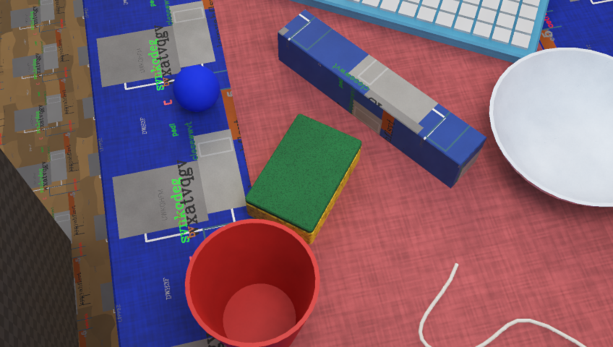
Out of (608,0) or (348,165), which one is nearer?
(348,165)

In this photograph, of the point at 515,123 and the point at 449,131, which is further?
the point at 515,123

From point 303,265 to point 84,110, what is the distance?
1.31 m

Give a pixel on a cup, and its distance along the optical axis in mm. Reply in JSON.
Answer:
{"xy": [252, 284], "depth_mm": 546}

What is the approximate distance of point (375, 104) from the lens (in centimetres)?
58.8

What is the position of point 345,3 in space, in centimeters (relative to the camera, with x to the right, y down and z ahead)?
(4.0, -17.1, 67.9)

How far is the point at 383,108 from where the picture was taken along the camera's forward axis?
0.58m

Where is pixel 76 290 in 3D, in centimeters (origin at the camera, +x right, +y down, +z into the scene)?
(-49.2, 25.1, 143.8)

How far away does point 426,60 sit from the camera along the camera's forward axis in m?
0.66

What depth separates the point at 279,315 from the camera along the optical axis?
534mm

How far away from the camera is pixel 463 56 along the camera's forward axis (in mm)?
666

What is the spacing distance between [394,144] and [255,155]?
0.415 feet

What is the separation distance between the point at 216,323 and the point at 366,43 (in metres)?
0.32

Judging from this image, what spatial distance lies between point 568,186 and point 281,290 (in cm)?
26.8

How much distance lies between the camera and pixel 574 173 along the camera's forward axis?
599 mm

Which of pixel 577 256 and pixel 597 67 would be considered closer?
pixel 577 256

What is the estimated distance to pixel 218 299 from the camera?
519 millimetres

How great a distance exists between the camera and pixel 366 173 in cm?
60.1
